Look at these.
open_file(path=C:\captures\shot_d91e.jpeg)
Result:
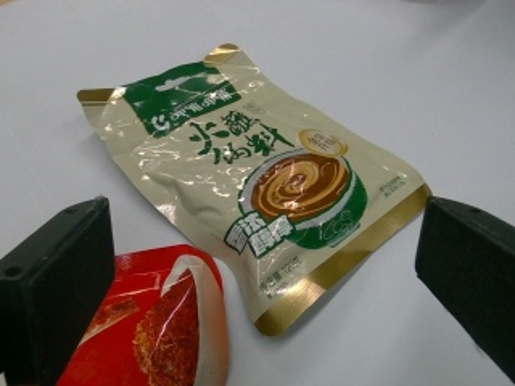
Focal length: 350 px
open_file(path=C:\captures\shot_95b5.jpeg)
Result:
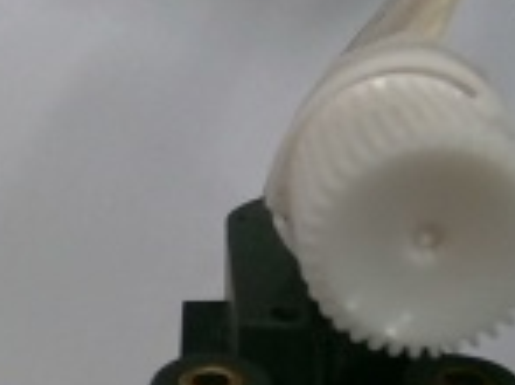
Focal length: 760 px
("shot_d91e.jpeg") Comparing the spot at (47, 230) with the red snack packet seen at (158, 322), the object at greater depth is the red snack packet seen at (158, 322).
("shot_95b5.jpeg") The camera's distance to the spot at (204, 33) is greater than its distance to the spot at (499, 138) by 8.4 inches.
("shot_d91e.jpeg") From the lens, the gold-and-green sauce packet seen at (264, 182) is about 7.1 inches away.
